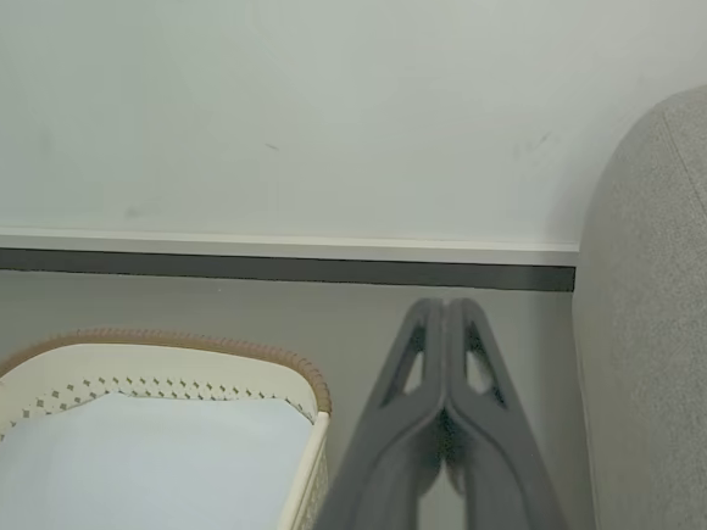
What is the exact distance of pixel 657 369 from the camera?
0.940ft

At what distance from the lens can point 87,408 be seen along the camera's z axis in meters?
0.582

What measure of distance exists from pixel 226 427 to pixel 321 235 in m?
0.293

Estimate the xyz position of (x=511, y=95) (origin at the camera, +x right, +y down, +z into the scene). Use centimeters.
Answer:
(16.1, -17.5, 59.6)

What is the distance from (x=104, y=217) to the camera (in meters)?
0.819

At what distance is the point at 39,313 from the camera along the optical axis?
0.830 metres

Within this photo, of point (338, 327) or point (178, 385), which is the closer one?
point (178, 385)

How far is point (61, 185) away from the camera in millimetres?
800

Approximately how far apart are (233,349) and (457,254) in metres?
0.315

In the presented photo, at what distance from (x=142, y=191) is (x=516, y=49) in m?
0.482

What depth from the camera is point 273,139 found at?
0.692m

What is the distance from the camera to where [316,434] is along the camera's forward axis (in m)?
0.427

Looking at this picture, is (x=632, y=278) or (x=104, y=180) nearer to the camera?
(x=632, y=278)

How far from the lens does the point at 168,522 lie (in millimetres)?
495

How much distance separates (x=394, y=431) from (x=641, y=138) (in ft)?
1.379

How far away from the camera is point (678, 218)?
32.7 centimetres

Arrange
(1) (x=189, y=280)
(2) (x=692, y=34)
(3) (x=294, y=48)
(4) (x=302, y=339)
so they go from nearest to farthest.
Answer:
(2) (x=692, y=34)
(3) (x=294, y=48)
(4) (x=302, y=339)
(1) (x=189, y=280)

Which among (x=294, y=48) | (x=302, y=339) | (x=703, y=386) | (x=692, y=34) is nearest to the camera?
(x=703, y=386)

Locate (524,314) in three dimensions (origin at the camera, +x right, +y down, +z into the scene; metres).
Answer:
(0.211, 0.062, 0.717)

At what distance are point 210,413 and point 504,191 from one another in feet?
1.269

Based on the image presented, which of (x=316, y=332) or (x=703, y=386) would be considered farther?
(x=316, y=332)

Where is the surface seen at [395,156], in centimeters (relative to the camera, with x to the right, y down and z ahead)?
(4.7, -12.2, 67.1)

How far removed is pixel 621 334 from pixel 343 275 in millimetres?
481
